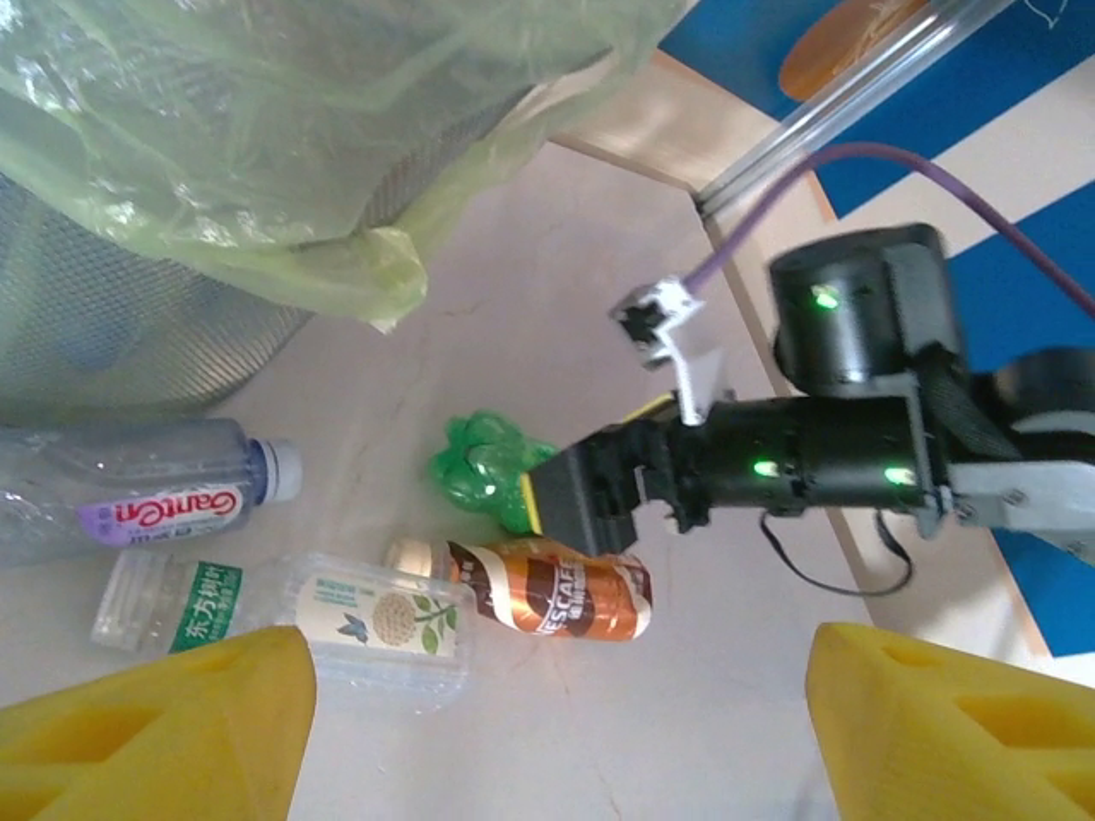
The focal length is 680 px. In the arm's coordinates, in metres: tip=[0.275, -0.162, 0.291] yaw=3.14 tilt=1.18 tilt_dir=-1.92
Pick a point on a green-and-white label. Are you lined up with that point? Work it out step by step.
Green-and-white label: pixel (207, 606)
Spot straight below the gripper: (125, 801)
Gap right in the picture ≈ 0.001 m
Gap up in the picture ≈ 0.069 m
Picture right, in the arm's axes = (cos(yaw), sin(yaw)) = (cos(3.14), sin(3.14)) = (-1.000, 0.002)
Picture up, in the arm's axes = (-sin(yaw), cos(yaw)) = (-0.002, -1.000)
Move = gap right · picture right + gap up · picture up = 0.001 · (-1.000, 0.002) + 0.069 · (-0.002, -1.000) = (-0.001, -0.069) m
Target = tip + move = (0.275, -0.162) + (-0.001, -0.069) = (0.274, -0.231) m
Distance to move = √((-0.001)² + (-0.069)²) = 0.069 m
Lined up (within 0.02 m)? 0.069 ≥ 0.02, so no
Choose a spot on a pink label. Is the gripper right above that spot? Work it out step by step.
Pink label: pixel (146, 496)
Spot straight below the gripper: (125, 801)
Gap right in the picture ≈ -0.036 m (measured in the arm's xy plane; from this camera angle, the point appears right of the landing spot)
Gap up in the picture ≈ 0.106 m
Picture right, in the arm's axes = (cos(yaw), sin(yaw)) = (cos(3.14), sin(3.14)) = (-1.000, 0.002)
Picture up, in the arm's axes = (-sin(yaw), cos(yaw)) = (-0.002, -1.000)
Move = gap right · picture right + gap up · picture up = -0.036 · (-1.000, 0.002) + 0.106 · (-0.002, -1.000) = (0.036, -0.106) m
Target = tip + move = (0.275, -0.162) + (0.036, -0.106) = (0.311, -0.268) m
Distance to move = √(0.036² + (-0.106)²) = 0.112 m
Lined up (within 0.02 m)? 0.112 ≥ 0.02, so no
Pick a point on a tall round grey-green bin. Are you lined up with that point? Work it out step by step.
Tall round grey-green bin: pixel (103, 317)
Spot straight below the gripper: (125, 801)
Gap right in the picture ≈ -0.075 m
Gap up in the picture ≈ 0.143 m
Picture right, in the arm's axes = (cos(yaw), sin(yaw)) = (cos(3.14), sin(3.14)) = (-1.000, 0.002)
Picture up, in the arm's axes = (-sin(yaw), cos(yaw)) = (-0.002, -1.000)
Move = gap right · picture right + gap up · picture up = -0.075 · (-1.000, 0.002) + 0.143 · (-0.002, -1.000) = (0.075, -0.143) m
Target = tip + move = (0.275, -0.162) + (0.075, -0.143) = (0.350, -0.305) m
Distance to move = √(0.075² + (-0.143)²) = 0.161 m
Lined up (within 0.02 m)? 0.161 ≥ 0.02, so no
